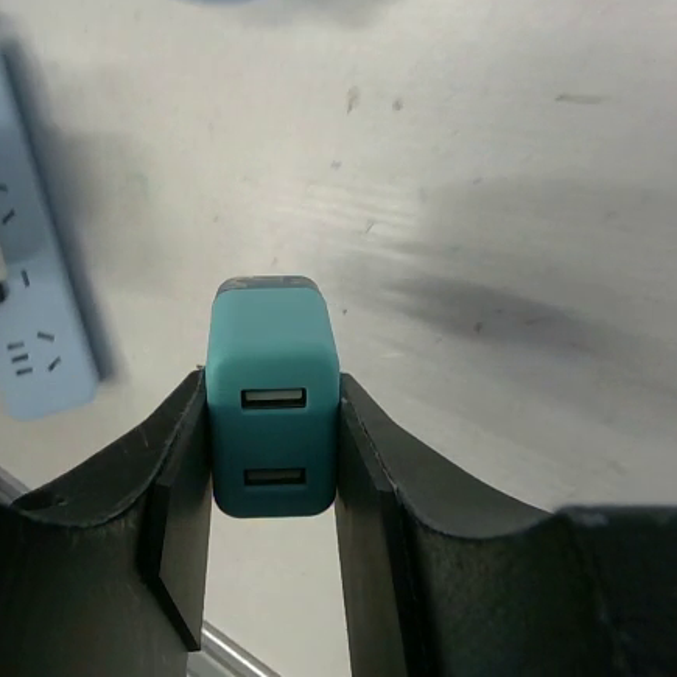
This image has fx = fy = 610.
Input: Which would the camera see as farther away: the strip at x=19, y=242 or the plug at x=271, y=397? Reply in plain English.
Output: Of the pair the strip at x=19, y=242 and the plug at x=271, y=397, the one farther out is the strip.
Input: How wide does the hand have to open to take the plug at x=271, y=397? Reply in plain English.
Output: The physical width of the plug at x=271, y=397 comes out to 2.6 cm.
